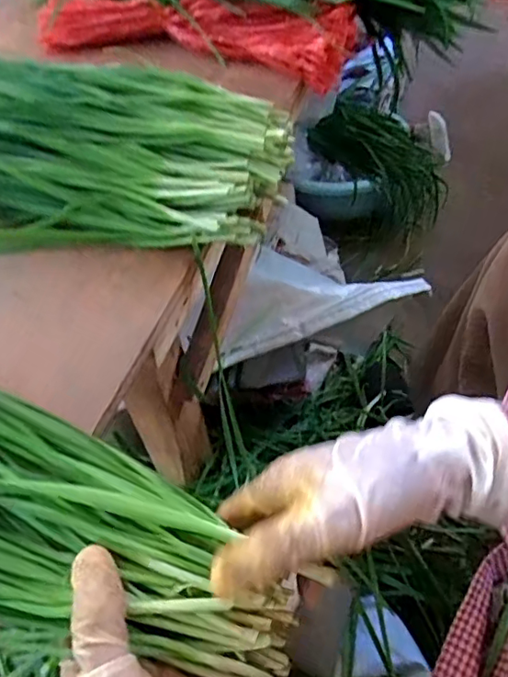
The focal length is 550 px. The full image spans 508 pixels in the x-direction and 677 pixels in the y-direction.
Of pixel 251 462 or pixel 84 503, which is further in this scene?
pixel 251 462

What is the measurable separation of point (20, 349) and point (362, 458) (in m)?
0.23

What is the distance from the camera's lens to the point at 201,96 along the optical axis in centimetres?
40.3

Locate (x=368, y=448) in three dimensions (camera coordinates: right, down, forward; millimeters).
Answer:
(52, 50, 248)

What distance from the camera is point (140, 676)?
20.2 centimetres

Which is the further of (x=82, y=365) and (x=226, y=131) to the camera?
(x=226, y=131)

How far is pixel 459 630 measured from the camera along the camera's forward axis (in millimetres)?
326

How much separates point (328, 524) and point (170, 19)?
0.53 m

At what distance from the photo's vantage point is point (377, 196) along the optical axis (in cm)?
91.8

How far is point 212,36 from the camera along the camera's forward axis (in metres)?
0.54

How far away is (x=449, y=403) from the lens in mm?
261

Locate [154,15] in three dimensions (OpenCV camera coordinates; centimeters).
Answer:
(-10.0, -32.7, 56.1)

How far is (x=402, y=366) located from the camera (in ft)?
2.82

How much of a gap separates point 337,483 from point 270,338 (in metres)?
0.33

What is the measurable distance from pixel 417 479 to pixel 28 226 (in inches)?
12.76

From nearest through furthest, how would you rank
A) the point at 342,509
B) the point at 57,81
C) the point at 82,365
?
1. the point at 342,509
2. the point at 82,365
3. the point at 57,81

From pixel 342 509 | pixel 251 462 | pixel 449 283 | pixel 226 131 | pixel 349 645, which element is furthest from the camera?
pixel 449 283

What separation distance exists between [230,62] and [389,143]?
446 millimetres

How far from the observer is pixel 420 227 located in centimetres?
96.6

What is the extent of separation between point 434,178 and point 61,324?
2.541 ft

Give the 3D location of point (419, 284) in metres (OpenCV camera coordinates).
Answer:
(0.189, -0.062, 0.625)

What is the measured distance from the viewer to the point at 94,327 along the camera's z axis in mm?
361

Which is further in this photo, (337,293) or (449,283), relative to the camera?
(449,283)
